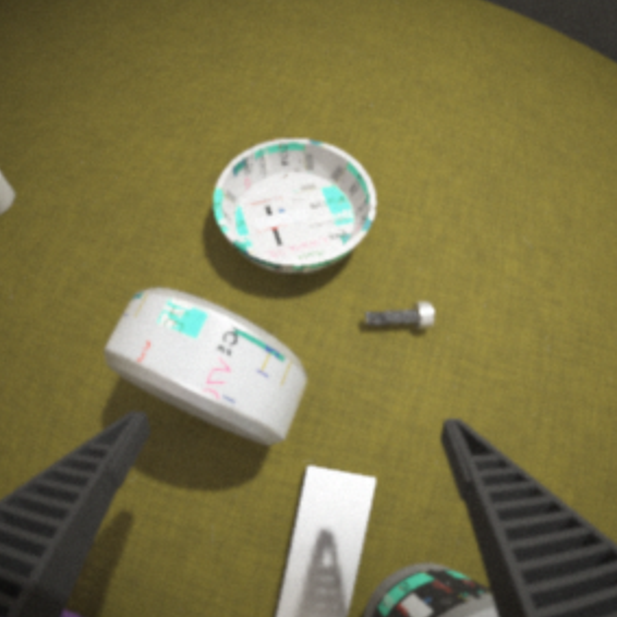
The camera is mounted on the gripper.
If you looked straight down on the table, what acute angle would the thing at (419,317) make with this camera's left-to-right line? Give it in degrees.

4

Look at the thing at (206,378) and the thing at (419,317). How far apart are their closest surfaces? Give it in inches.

2.1

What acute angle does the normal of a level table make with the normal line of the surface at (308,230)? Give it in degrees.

0

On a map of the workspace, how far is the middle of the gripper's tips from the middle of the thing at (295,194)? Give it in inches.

5.4

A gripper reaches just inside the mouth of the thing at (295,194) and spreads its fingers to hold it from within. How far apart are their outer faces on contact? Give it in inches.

3.4

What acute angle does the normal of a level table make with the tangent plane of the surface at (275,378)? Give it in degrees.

39

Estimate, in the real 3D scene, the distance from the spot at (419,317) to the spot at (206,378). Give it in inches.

5.2

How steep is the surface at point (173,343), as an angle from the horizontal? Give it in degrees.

3

